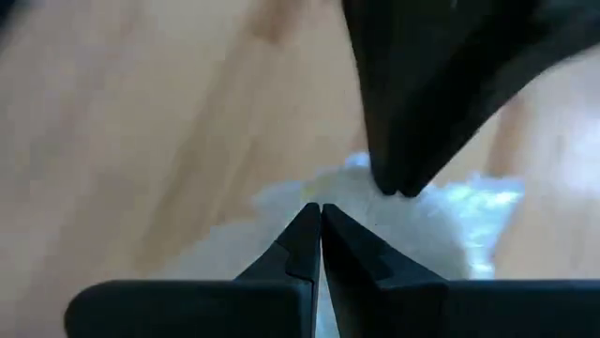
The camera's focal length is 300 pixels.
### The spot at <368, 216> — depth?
The camera is 180 millimetres from the spot at <368, 216>.

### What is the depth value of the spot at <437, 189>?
It's 192 millimetres away.

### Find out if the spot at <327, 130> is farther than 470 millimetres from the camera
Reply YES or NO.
NO

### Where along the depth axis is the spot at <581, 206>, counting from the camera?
Roughly 197 millimetres from the viewpoint.

